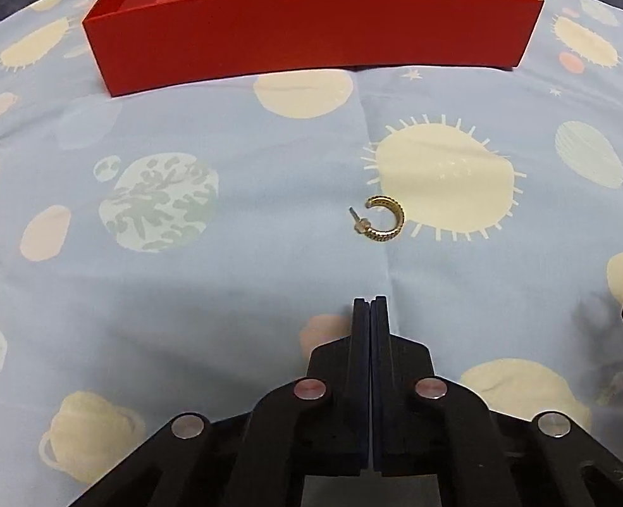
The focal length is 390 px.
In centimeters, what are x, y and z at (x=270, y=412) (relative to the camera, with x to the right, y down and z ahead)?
(-0.9, 3.2, 7.5)

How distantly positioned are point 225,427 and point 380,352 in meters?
0.042

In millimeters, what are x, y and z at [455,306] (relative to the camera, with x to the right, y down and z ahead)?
(50, 19, 131)

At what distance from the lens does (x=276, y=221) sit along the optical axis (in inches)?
5.74

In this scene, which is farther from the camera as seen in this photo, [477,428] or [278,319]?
[278,319]

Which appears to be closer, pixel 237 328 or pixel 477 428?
pixel 477 428

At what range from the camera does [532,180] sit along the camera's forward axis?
157mm

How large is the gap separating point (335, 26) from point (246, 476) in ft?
0.590

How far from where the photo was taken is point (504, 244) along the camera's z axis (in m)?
0.142

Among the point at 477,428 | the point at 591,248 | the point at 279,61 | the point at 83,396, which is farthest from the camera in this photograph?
the point at 279,61

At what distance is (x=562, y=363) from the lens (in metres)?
0.118

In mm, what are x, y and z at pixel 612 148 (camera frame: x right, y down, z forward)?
(169, -57, 169)

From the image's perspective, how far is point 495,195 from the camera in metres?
0.152

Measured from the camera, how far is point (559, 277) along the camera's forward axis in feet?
0.442

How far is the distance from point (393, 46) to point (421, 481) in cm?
19.2

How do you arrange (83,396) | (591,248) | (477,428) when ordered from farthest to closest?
(591,248) → (83,396) → (477,428)

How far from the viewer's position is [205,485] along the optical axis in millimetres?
64

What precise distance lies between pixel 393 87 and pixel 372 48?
0.023 m

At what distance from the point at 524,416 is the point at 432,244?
72 millimetres

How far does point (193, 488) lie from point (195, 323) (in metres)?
0.073

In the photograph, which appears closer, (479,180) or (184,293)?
(184,293)

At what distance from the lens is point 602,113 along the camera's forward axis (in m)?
0.182

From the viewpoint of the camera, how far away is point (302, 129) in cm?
16.7
